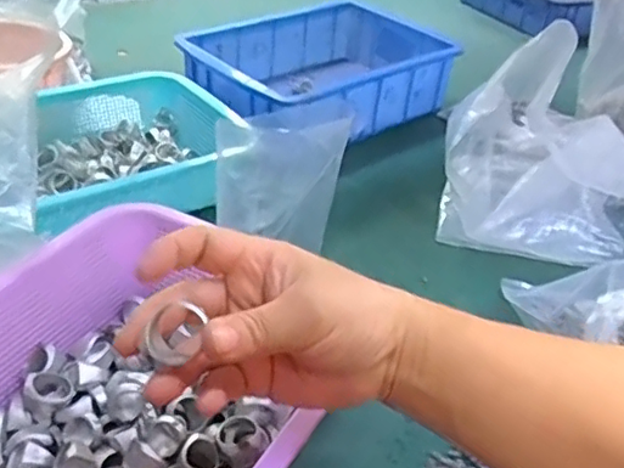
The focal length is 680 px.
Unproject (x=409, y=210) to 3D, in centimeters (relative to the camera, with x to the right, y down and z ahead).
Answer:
(9.7, -2.3, 68.3)

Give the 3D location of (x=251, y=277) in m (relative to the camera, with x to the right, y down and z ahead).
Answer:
(-0.029, 0.021, 0.321)

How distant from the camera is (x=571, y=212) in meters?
0.620

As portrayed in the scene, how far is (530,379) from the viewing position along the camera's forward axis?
301 mm

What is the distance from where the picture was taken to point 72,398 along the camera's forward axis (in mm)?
422

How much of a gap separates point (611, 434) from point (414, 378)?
3.34 inches

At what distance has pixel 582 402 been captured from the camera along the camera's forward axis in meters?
0.292

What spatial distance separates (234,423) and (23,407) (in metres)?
0.131

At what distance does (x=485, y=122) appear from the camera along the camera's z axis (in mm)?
756

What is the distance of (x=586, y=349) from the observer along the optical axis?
316 millimetres

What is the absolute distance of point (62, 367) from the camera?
17.29 inches

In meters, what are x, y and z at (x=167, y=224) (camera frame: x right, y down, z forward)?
(-0.106, -0.007, 0.502)

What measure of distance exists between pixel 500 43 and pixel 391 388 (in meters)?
0.899

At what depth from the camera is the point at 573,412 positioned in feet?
0.959

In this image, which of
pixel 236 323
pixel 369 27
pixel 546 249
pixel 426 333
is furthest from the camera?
pixel 369 27

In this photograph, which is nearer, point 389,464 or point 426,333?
point 426,333

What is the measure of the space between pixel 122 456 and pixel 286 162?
0.227 m

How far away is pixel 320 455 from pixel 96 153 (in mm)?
394

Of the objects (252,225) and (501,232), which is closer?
(252,225)

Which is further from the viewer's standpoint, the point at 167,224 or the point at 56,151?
the point at 56,151

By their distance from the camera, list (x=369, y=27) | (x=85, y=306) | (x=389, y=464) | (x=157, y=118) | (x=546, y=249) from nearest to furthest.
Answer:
(x=389, y=464) → (x=85, y=306) → (x=546, y=249) → (x=157, y=118) → (x=369, y=27)

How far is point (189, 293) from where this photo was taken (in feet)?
1.038

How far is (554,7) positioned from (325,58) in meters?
0.400
